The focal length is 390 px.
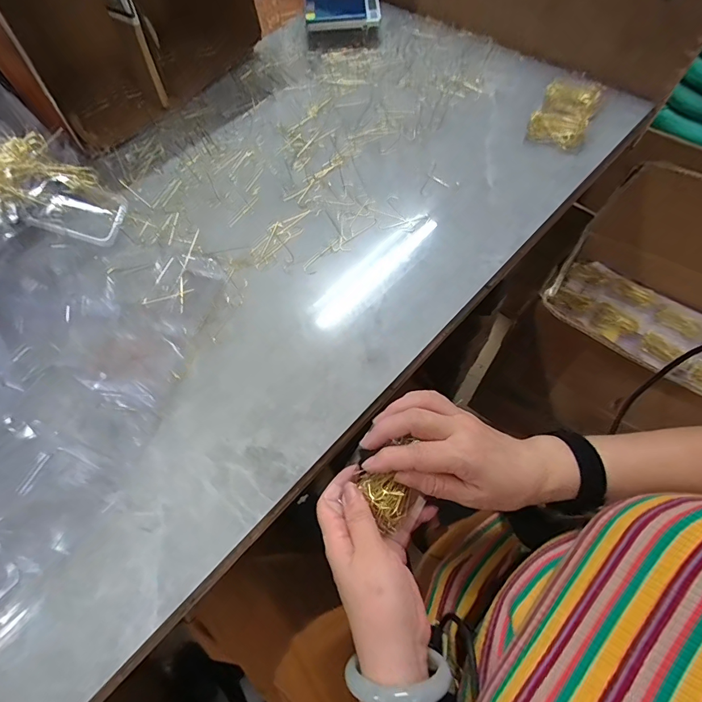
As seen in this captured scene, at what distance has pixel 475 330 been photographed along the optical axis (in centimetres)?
56.6

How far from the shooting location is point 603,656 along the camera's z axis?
0.753 feet

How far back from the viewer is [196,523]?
330mm

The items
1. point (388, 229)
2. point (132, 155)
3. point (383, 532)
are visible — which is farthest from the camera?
point (132, 155)

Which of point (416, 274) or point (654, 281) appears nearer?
point (416, 274)

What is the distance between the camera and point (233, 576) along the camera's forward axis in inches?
16.85

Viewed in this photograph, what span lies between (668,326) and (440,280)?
553mm

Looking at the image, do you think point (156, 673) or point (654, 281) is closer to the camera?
point (654, 281)

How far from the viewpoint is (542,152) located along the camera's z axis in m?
0.54

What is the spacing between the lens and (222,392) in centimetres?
38.3

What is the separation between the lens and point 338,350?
15.67 inches

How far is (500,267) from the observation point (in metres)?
0.44

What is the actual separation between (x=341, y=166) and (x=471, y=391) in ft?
2.95

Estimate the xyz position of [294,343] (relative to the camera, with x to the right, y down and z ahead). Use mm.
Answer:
(-59, -7, 404)

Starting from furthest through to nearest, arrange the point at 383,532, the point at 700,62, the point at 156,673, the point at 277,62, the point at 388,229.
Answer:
1. the point at 700,62
2. the point at 156,673
3. the point at 277,62
4. the point at 388,229
5. the point at 383,532

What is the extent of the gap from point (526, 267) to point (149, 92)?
3.241 ft

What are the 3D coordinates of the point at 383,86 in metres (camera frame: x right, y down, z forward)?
(0.052, -0.429, 0.628)

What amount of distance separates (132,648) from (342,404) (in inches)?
9.81

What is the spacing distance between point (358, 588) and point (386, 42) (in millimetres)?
839

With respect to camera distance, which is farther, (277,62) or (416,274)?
(277,62)

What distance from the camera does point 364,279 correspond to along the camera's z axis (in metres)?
0.44

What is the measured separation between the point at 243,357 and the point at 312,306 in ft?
0.30

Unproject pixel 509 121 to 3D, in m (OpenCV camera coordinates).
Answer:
(0.228, -0.331, 0.560)
